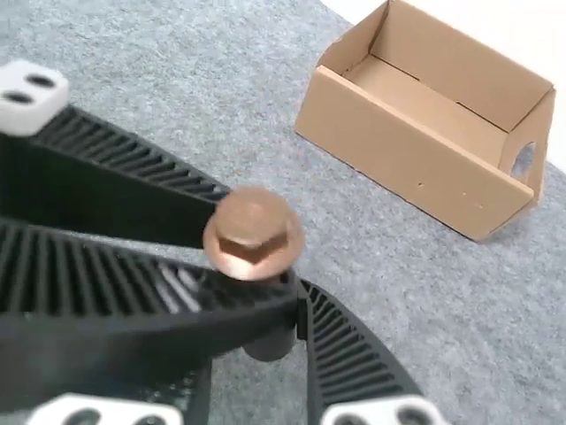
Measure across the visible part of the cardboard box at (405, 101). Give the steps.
True size ≈ 19.8 cm
Endpoints: (323, 55), (542, 178)
Size in the image = √((542 − 323)² + (178 − 55)²) = 251 px
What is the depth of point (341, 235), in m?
0.303
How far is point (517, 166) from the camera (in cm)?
39.1
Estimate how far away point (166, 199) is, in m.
0.100
